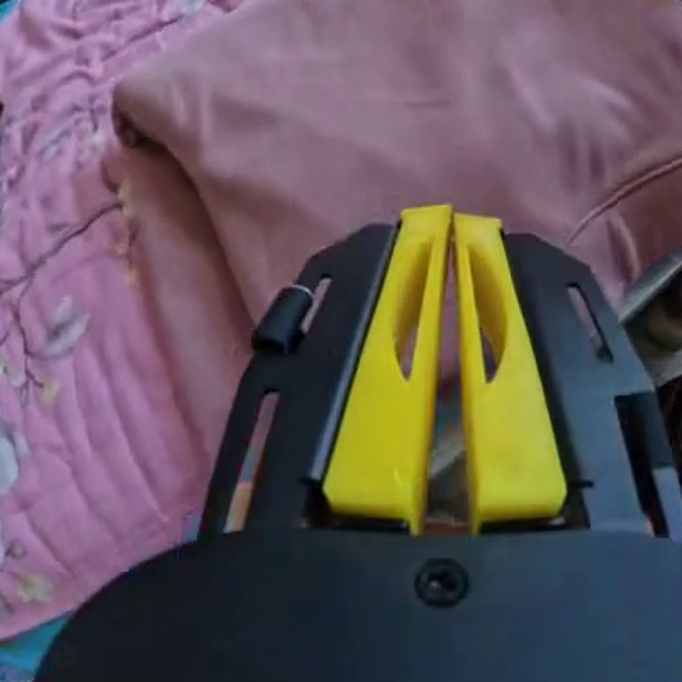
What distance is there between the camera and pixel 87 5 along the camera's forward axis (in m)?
0.481

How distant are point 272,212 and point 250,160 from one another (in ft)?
0.120

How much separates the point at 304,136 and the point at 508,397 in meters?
0.237

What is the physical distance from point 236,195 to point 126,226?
0.373 ft

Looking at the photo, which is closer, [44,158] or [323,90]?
[323,90]

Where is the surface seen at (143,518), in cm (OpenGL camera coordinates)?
(-12.7, -11.6, -29.5)

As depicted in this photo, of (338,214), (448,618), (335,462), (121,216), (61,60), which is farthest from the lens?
(61,60)

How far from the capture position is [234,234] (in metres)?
0.282

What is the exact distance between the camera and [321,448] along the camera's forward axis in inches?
2.99

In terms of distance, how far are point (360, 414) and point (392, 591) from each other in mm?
30

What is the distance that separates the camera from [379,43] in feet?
0.870

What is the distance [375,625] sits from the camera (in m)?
0.053

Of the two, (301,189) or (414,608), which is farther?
(301,189)

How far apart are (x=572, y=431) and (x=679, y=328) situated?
793 millimetres

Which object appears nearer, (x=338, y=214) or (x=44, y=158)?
(x=338, y=214)

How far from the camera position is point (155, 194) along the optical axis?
13.12 inches

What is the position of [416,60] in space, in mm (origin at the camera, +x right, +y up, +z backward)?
(41, 173, -259)

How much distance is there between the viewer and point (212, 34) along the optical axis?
0.945 feet

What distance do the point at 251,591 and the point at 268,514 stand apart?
1.4 cm

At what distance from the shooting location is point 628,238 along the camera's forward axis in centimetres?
23.1

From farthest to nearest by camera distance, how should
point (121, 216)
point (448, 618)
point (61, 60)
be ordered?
point (61, 60) > point (121, 216) > point (448, 618)

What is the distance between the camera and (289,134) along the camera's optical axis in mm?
270

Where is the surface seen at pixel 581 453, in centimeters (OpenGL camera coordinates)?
(3.5, -1.9, -6.7)
